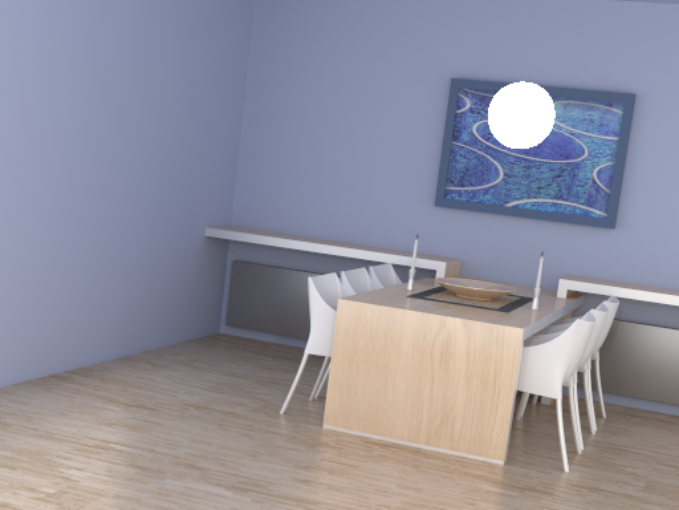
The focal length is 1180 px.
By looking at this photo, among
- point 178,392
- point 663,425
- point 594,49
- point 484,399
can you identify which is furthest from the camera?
point 594,49

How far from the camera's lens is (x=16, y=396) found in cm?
624

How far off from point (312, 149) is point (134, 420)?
3364 mm

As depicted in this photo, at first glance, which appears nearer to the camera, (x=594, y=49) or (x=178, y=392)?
(x=178, y=392)

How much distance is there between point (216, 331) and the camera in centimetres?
912

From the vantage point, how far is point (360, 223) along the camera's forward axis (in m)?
8.76

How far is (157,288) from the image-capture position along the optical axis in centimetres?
806

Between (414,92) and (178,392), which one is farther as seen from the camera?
(414,92)

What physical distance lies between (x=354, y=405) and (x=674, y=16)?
3.58m

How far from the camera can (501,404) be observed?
6098mm

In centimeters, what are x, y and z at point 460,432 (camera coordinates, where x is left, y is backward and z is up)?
(-63, -617, -93)

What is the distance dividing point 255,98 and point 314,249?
1.37 m

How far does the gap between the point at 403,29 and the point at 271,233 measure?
1762 mm

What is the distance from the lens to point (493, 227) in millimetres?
8444

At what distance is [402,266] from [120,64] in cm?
264

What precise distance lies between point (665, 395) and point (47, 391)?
413 cm

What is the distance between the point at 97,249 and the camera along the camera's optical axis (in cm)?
721

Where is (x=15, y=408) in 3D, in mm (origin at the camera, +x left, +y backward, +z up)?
(1682, -5980, -793)

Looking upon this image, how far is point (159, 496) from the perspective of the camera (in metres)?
4.83

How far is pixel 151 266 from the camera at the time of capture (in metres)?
7.93

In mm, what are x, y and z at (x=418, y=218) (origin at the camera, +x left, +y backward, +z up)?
(-568, -8618, 261)

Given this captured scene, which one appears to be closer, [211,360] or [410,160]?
[211,360]

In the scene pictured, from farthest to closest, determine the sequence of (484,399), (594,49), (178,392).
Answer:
(594,49)
(178,392)
(484,399)
